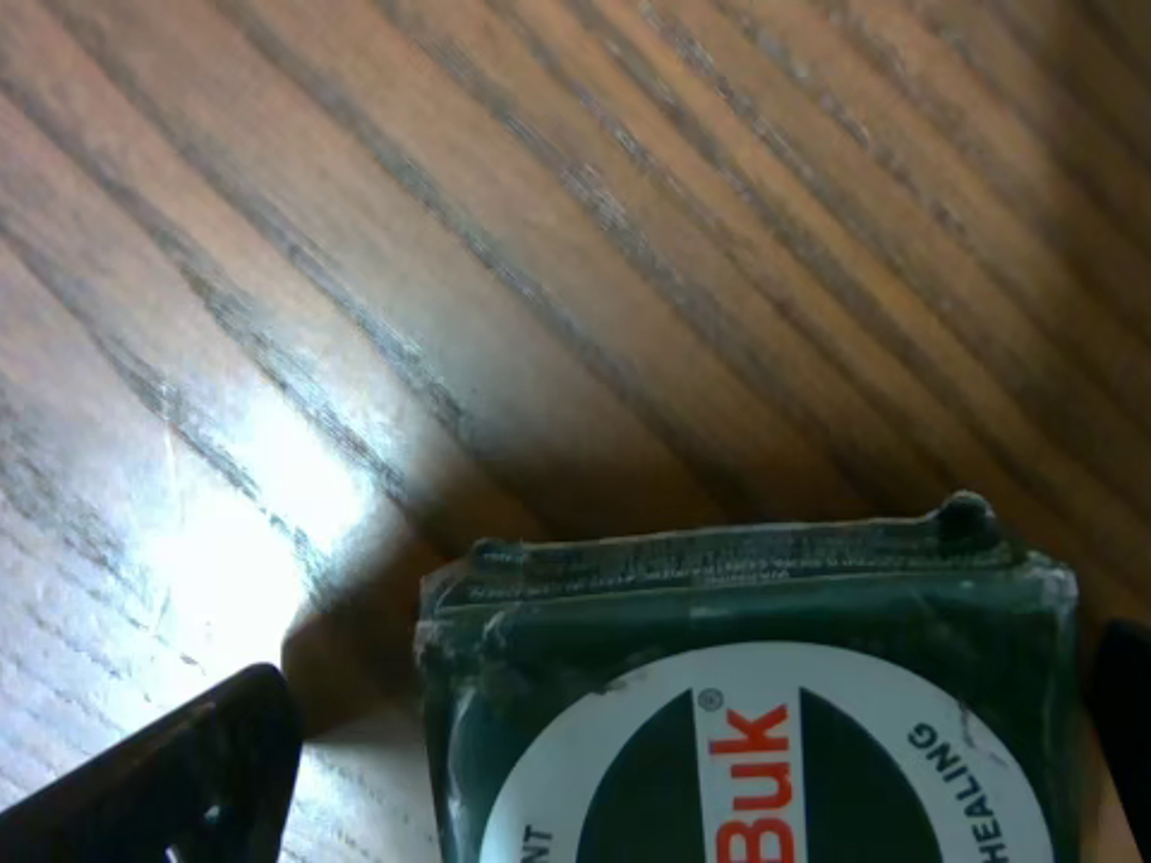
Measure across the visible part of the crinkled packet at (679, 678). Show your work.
Actual span ≈ 6.2 cm
Edges: (425, 678), (1073, 678)
Span in the image = 1073 - 425 = 648 px
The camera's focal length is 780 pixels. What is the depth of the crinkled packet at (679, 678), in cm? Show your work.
Distance from the camera = focal length · actual span / span in the image = 780 · 6.2 / 648 = 7.5 cm
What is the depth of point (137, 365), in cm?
9.4
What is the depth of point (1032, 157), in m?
0.089
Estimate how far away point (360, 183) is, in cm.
9.0
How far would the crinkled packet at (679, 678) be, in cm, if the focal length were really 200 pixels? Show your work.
Distance from the camera = focal length · actual span / span in the image = 200 · 6.2 / 648 = 1.9 cm
